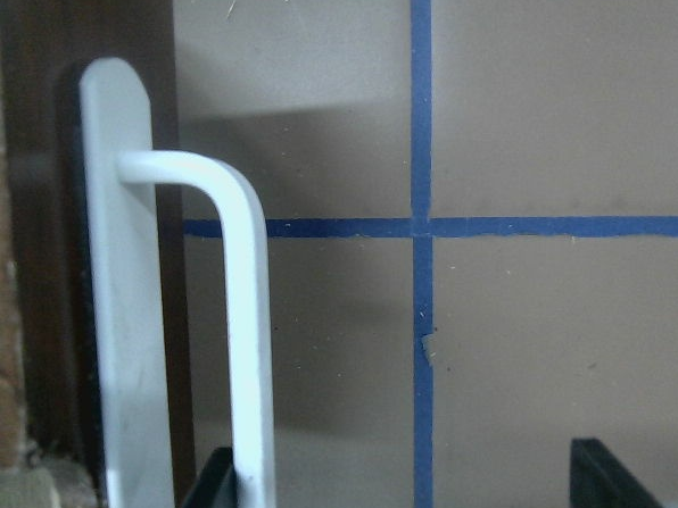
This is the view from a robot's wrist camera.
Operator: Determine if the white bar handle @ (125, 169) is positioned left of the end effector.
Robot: Yes.
